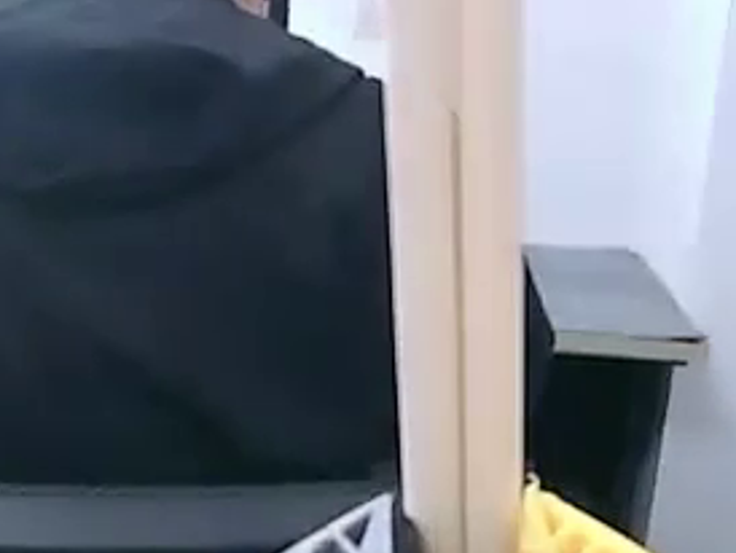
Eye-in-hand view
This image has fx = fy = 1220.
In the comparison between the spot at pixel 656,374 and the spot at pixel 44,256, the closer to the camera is the spot at pixel 44,256.
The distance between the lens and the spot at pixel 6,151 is sixty-one centimetres.
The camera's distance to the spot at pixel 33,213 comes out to sixty centimetres.
